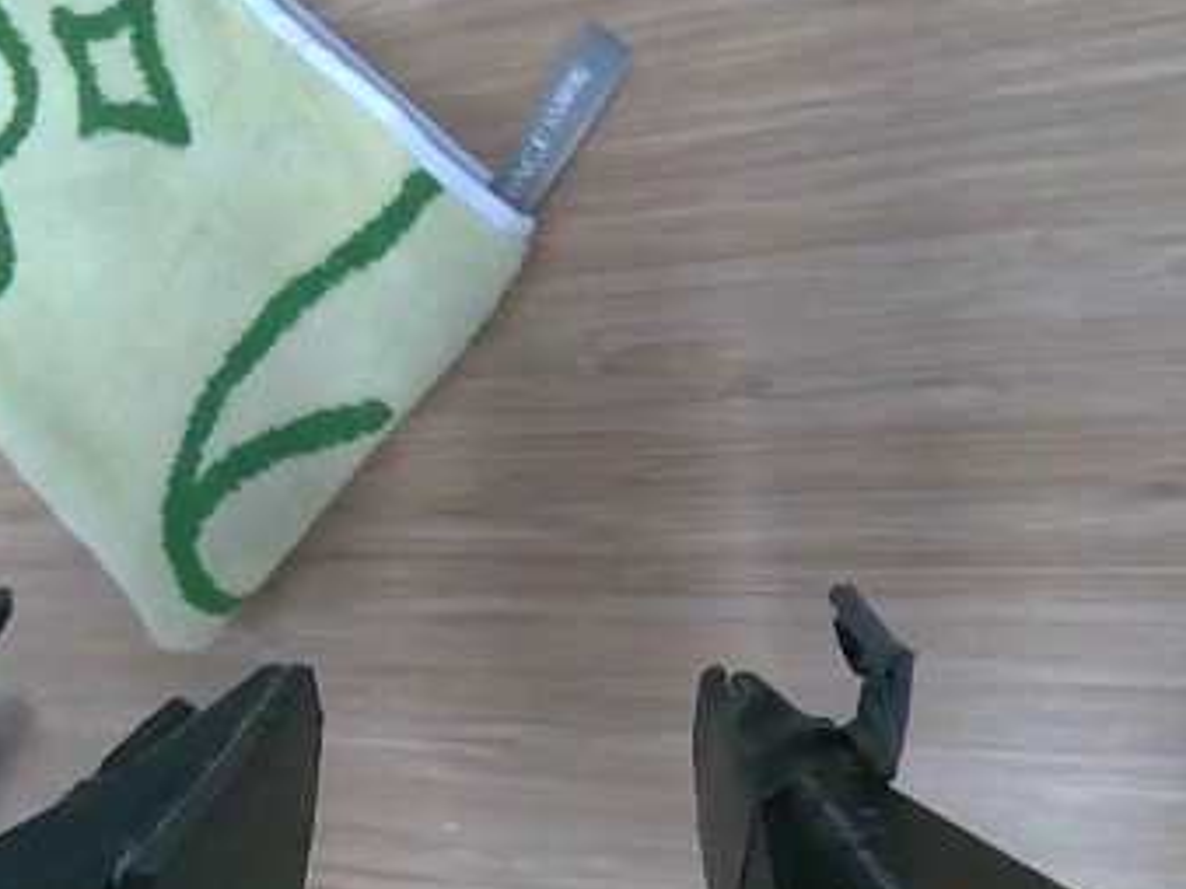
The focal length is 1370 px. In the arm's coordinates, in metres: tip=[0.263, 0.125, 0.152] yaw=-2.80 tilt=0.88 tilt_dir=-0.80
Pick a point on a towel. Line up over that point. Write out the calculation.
Towel: pixel (85, 194)
Where the gripper would land: (827, 574)
Error right in the image ~ -0.174 m
Error up in the image ~ 0.082 m
Image right, in the arm's axes = (cos(yaw), sin(yaw)) = (cos(-2.80), sin(-2.80)) = (-0.942, -0.335)
Image up, in the arm's axes = (-sin(yaw), cos(yaw)) = (0.335, -0.942)
Move = error right * image right + error up * image up = -0.174 * (-0.942, -0.335) + 0.082 * (0.335, -0.942) = (0.191, -0.019) m
Target = tip + move = (0.263, 0.125) + (0.191, -0.019) = (0.454, 0.106) m
Length of the move = sqrt(0.191**2 + (-0.019)**2) = 0.192 m
Lined up already (within 0.02 m)? 0.192 >= 0.02, so no
